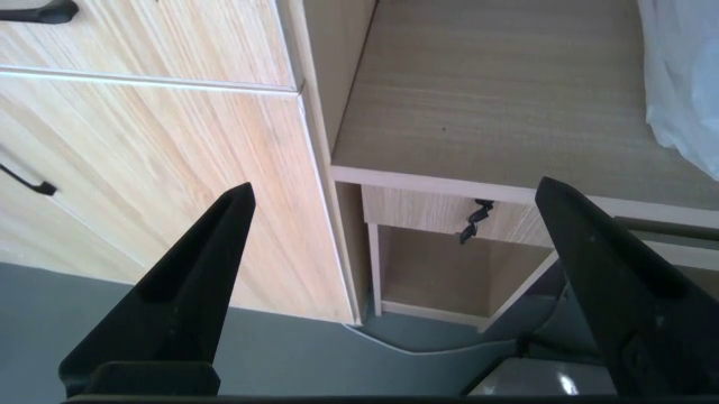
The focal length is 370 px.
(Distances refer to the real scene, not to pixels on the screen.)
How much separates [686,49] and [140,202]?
2.192 feet

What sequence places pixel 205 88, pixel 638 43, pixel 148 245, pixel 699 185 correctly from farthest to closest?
pixel 148 245, pixel 638 43, pixel 699 185, pixel 205 88

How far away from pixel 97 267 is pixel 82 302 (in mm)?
364

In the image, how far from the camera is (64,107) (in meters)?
0.36

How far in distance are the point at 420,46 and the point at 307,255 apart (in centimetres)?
35.4

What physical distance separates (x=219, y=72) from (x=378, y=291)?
64.8 cm

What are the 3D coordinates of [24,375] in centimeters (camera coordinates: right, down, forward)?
(-94.8, 46.4, 104.3)

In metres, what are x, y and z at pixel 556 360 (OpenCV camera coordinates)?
(0.513, 0.387, 0.949)

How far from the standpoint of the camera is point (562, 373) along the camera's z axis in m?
0.93

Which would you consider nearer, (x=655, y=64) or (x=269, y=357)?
(x=655, y=64)

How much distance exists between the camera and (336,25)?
0.36 metres

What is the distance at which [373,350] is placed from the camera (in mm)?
989

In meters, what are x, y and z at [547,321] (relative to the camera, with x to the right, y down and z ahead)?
(0.516, 0.301, 1.001)

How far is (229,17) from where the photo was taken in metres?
0.25

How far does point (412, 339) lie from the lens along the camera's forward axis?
99.9 centimetres

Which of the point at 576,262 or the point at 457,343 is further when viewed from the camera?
the point at 457,343

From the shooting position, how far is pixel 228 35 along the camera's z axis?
265 mm

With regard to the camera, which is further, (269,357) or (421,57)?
(269,357)

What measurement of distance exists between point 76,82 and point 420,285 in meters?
0.81

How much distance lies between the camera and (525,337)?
38.75 inches

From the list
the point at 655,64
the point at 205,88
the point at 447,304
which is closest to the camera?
the point at 205,88

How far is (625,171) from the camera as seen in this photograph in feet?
1.26

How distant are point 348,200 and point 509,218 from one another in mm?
212
